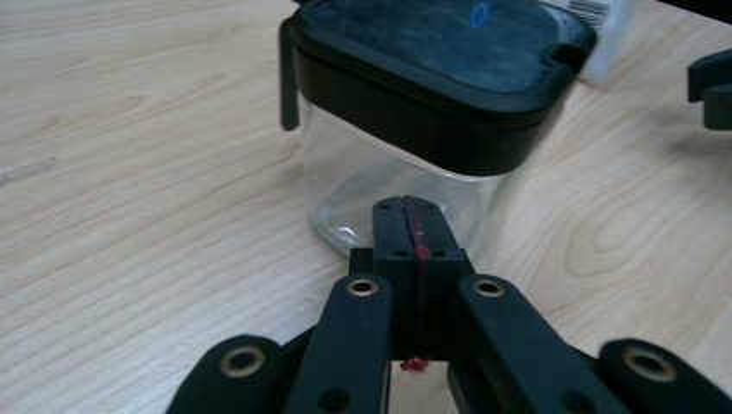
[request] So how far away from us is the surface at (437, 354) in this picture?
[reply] I'd estimate 8.1 cm.
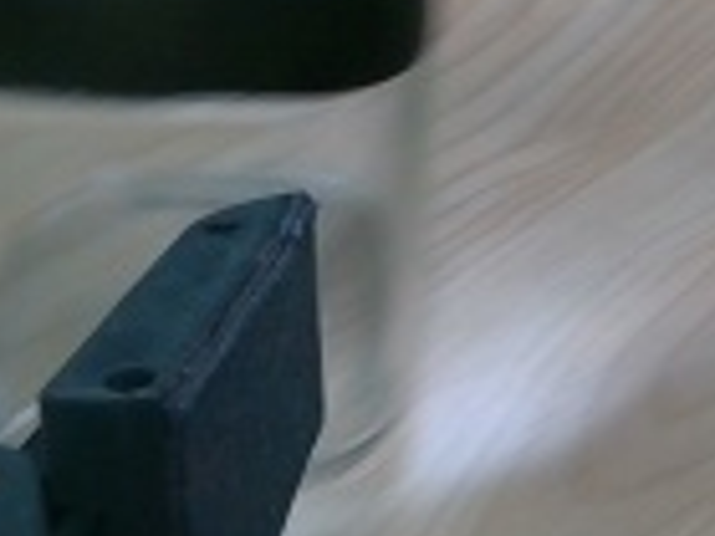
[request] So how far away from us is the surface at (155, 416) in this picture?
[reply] I'd estimate 6.9 cm.
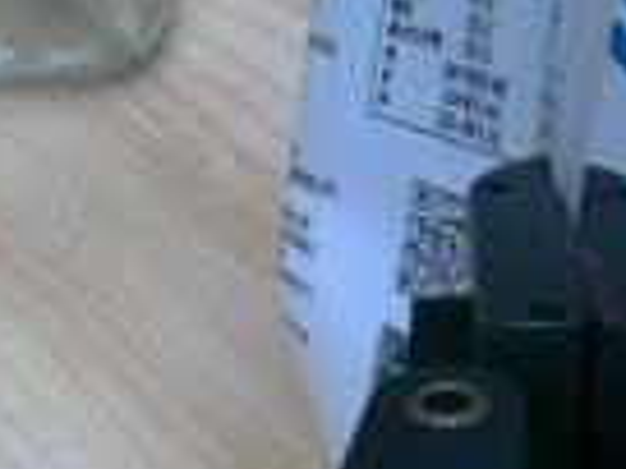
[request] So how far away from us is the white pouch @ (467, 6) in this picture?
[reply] I'd estimate 11.9 cm.
